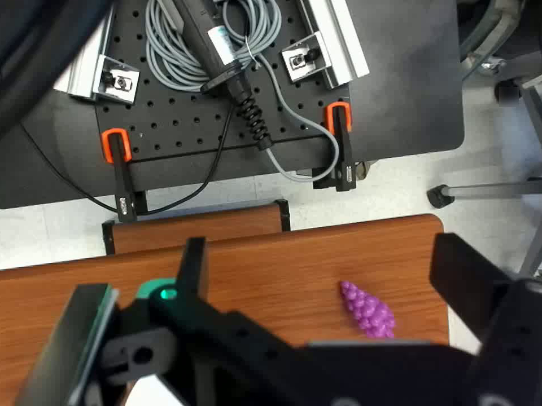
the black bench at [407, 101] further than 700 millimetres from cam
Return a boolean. False
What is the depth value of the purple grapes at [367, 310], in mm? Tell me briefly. It's about 491 millimetres away.
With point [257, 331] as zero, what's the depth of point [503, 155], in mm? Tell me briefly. Something like 1409 millimetres.
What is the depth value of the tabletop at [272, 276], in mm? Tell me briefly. Close to 488 millimetres.
